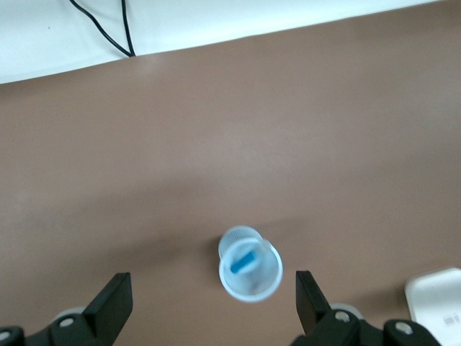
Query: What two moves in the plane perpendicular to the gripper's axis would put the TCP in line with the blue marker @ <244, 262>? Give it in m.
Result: Right: 0.033 m, then down: 0.111 m.
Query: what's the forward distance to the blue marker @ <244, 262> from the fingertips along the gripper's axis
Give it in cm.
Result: 26.6 cm.
